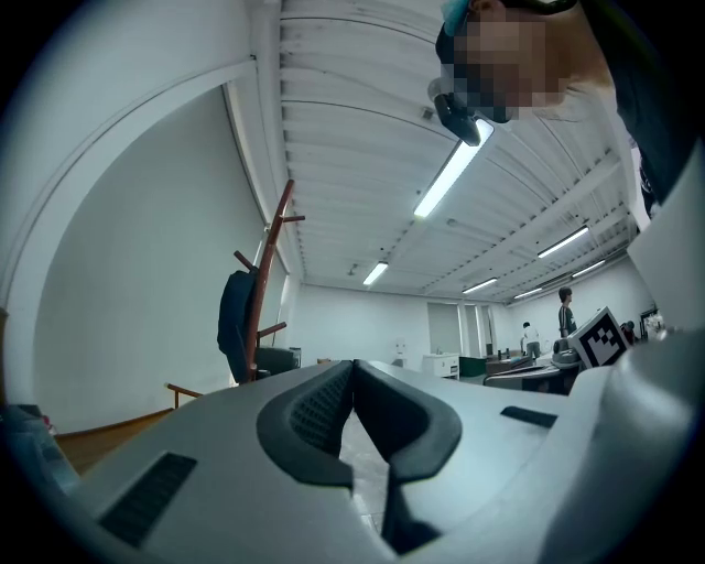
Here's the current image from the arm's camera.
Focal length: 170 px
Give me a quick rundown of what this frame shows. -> A fisheye view past black gripper fingers into a white-walled room with a wooden coat stand holding dark clothing, desks and people in the background, and a person leaning in at the top right.
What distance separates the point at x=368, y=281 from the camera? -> Roughly 390 cm.
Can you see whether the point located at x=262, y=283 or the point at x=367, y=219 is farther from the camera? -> The point at x=367, y=219.
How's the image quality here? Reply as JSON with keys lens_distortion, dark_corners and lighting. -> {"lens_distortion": "strong fisheye", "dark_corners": true, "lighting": "indoor overhead strip lights"}
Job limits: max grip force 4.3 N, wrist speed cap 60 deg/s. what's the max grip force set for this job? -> The max grip force is set to 4.3 N.
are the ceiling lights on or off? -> switched on
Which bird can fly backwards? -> the hummingbird
